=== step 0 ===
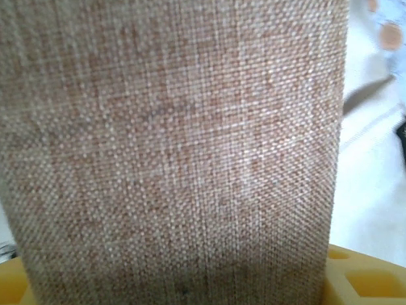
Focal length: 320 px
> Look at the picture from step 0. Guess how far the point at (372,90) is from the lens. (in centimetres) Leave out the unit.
21
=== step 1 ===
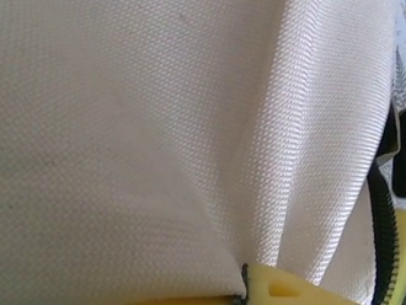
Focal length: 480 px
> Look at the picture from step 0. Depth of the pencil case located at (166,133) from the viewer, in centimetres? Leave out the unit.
5
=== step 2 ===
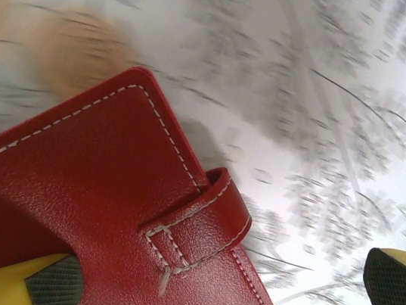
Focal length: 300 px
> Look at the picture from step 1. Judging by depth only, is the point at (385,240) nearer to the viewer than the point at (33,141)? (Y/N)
N.
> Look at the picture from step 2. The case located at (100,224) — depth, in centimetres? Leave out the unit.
9
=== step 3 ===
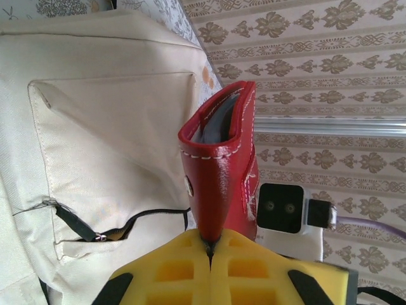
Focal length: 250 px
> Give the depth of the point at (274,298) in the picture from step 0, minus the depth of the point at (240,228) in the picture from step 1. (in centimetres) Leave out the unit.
-4
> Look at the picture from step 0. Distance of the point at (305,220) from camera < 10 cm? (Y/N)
Y.
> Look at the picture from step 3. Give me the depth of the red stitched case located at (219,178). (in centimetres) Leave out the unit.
7
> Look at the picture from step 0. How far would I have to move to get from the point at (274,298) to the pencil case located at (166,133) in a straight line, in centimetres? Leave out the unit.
4
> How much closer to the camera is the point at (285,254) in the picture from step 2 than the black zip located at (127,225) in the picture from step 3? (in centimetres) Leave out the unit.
13
